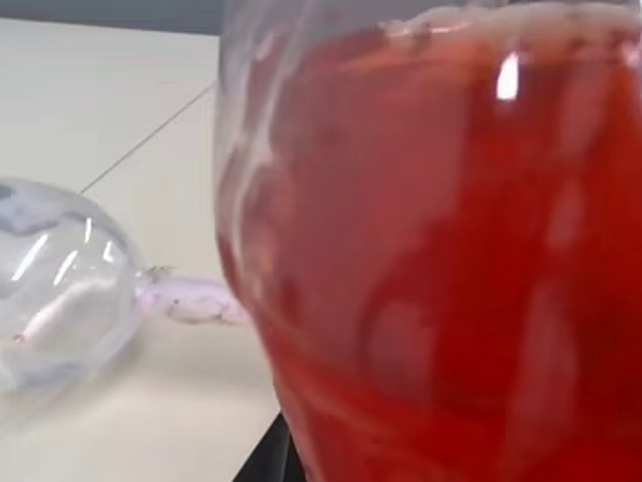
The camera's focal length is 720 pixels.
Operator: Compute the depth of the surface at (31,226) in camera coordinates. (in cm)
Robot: 22.7
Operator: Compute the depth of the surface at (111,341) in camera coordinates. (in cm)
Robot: 22.6
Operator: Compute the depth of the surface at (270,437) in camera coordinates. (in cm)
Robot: 8.0
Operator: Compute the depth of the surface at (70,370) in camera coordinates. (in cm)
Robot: 22.9
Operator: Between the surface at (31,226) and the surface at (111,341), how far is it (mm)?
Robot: 42
